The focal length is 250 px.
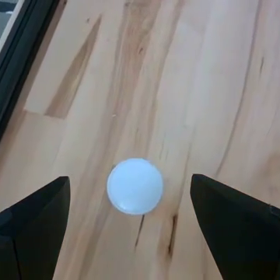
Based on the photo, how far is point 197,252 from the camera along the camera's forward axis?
0.527 feet

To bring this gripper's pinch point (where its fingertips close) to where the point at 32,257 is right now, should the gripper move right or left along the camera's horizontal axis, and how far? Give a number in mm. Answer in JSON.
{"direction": "left", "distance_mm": 24}

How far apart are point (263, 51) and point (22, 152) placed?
0.200m

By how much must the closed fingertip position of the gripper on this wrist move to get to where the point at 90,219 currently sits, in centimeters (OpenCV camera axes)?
(-2.9, 3.5, 5.9)

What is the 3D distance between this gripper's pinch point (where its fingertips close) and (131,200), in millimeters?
7

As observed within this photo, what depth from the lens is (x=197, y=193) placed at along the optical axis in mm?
102

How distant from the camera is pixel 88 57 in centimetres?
21.0

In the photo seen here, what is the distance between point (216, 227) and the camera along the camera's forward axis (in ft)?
0.292

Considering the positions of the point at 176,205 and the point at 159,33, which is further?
the point at 159,33

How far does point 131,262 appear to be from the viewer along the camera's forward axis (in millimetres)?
160

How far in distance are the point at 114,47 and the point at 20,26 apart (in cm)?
8.4

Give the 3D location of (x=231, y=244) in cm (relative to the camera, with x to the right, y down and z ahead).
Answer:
(2.8, 3.2, 8.1)

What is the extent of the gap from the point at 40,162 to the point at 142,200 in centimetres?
10.5

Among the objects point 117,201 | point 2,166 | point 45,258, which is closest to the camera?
point 45,258

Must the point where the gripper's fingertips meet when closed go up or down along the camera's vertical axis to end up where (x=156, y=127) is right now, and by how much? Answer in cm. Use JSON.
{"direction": "up", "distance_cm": 2.9}

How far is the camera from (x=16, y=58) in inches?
7.79

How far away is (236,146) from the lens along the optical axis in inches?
7.11

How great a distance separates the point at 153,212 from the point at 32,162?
0.097 m

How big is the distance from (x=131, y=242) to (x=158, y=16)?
0.182 m

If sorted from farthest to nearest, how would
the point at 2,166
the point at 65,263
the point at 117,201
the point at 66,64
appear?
the point at 66,64, the point at 2,166, the point at 65,263, the point at 117,201

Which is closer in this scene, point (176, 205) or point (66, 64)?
point (176, 205)

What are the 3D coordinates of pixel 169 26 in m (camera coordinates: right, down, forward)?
(0.023, -0.095, 0.215)

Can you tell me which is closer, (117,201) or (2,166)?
(117,201)

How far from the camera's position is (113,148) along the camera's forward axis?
0.184 metres

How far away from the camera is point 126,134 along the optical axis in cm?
18.7

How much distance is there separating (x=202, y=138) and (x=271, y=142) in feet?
0.145

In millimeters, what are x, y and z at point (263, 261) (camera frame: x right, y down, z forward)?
(31, 31, 68)
